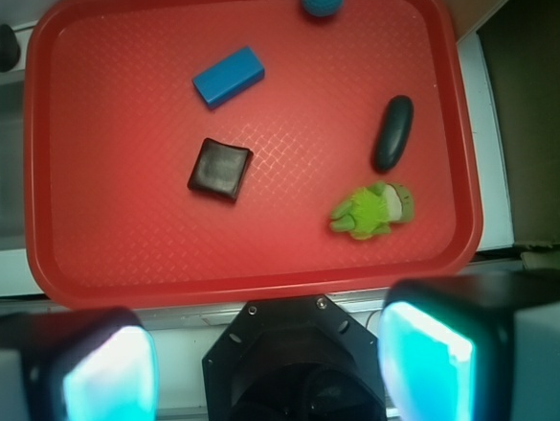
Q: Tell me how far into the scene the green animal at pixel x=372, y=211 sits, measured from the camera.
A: About 26.1 cm
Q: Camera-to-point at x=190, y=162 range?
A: About 28.6 cm
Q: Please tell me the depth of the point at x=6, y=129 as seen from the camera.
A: About 27.9 cm
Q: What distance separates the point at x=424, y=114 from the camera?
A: About 30.4 cm
